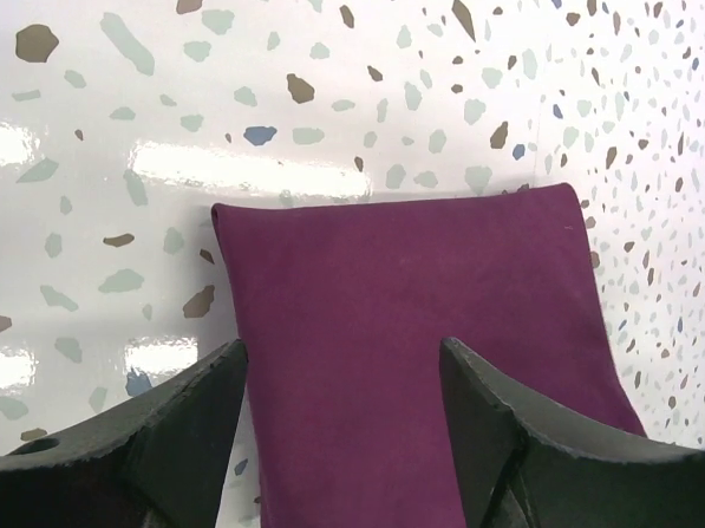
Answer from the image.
Must the jaws be moved left so they line up with the pack located at [409, 300]? Return JSON.

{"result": false}

How far forward must the end effector still travel before its fingertips draw level with the pack located at [409, 300] in inches? Return JSON.

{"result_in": 3.7}

